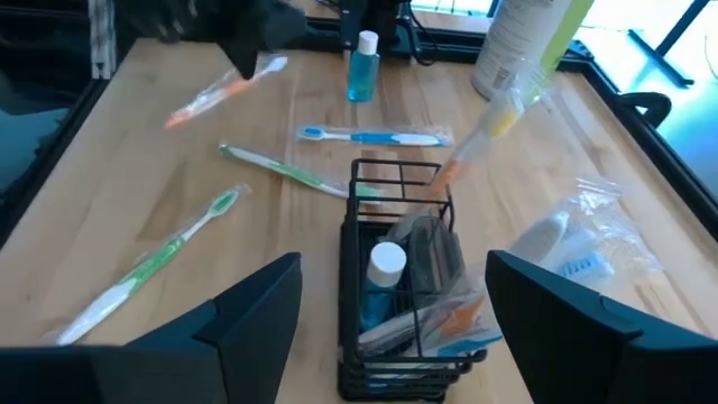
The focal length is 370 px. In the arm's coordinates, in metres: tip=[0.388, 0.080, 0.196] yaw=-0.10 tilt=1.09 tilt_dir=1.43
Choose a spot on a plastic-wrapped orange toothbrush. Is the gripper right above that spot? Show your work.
Plastic-wrapped orange toothbrush: pixel (219, 94)
Going straight down, the gripper lands: below the image
Error right in the image ~ -0.186 m
Error up in the image ~ 0.351 m
Image right, in the arm's axes = (cos(yaw), sin(yaw)) = (cos(-0.10), sin(-0.10)) = (0.995, -0.100)
Image up, in the arm's axes = (-sin(yaw), cos(yaw)) = (0.100, 0.995)
Move = error right * image right + error up * image up = -0.186 * (0.995, -0.100) + 0.351 * (0.100, 0.995) = (-0.150, 0.368) m
Target = tip + move = (0.388, 0.080) + (-0.150, 0.368) = (0.238, 0.448) m
Length of the move = sqrt((-0.150)**2 + 0.368**2) = 0.397 m
Lined up (within 0.02 m)? 0.397 >= 0.02, so no
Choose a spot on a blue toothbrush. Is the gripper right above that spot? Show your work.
Blue toothbrush: pixel (370, 138)
Going straight down, the gripper lands: below the image
Error right in the image ~ 0.009 m
Error up in the image ~ 0.294 m
Image right, in the arm's axes = (cos(yaw), sin(yaw)) = (cos(-0.10), sin(-0.10)) = (0.995, -0.100)
Image up, in the arm's axes = (-sin(yaw), cos(yaw)) = (0.100, 0.995)
Move = error right * image right + error up * image up = 0.009 * (0.995, -0.100) + 0.294 * (0.100, 0.995) = (0.038, 0.292) m
Target = tip + move = (0.388, 0.080) + (0.038, 0.292) = (0.426, 0.372) m
Length of the move = sqrt(0.038**2 + 0.292**2) = 0.294 m
Lined up (within 0.02 m)? 0.294 >= 0.02, so no
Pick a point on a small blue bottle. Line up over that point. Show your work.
Small blue bottle: pixel (361, 67)
Going straight down, the gripper lands: below the image
Error right in the image ~ -0.006 m
Error up in the image ~ 0.372 m
Image right, in the arm's axes = (cos(yaw), sin(yaw)) = (cos(-0.10), sin(-0.10)) = (0.995, -0.100)
Image up, in the arm's axes = (-sin(yaw), cos(yaw)) = (0.100, 0.995)
Move = error right * image right + error up * image up = -0.006 * (0.995, -0.100) + 0.372 * (0.100, 0.995) = (0.031, 0.371) m
Target = tip + move = (0.388, 0.080) + (0.031, 0.371) = (0.419, 0.451) m
Length of the move = sqrt(0.031**2 + 0.371**2) = 0.372 m
Lined up already (within 0.02 m)? 0.372 >= 0.02, so no
